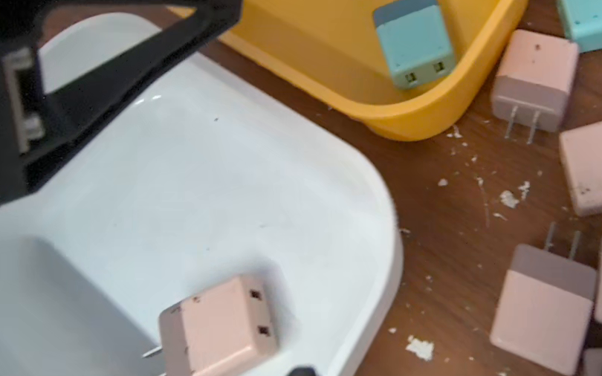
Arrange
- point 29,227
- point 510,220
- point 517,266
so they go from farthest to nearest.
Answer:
point 29,227, point 510,220, point 517,266

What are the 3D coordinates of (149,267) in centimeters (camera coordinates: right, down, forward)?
(-8.5, 4.2, 34.8)

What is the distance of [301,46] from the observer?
0.363 m

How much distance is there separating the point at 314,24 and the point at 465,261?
0.195 m

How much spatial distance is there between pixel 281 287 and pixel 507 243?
0.429ft

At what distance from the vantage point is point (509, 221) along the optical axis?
0.269 m

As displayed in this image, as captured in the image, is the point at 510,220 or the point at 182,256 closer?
the point at 510,220

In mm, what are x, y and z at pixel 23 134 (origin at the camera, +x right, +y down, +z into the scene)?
(-66, -14, 149)

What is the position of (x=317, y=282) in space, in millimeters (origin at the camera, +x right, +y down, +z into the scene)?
(13, 49, 300)

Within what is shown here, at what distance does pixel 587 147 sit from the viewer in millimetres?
239

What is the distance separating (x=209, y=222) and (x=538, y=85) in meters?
0.214

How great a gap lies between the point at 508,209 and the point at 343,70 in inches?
5.64

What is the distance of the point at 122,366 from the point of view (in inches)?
12.76

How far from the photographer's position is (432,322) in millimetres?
271

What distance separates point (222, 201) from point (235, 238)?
1.01 inches

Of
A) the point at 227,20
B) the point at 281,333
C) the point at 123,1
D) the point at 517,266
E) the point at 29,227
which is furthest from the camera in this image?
the point at 29,227

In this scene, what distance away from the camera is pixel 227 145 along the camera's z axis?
354mm

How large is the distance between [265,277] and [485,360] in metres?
0.131

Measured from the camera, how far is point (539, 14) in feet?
0.970

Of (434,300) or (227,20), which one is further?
(434,300)

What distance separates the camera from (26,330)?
0.323m

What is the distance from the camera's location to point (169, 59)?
18.4 centimetres

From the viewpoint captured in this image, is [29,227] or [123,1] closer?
[123,1]
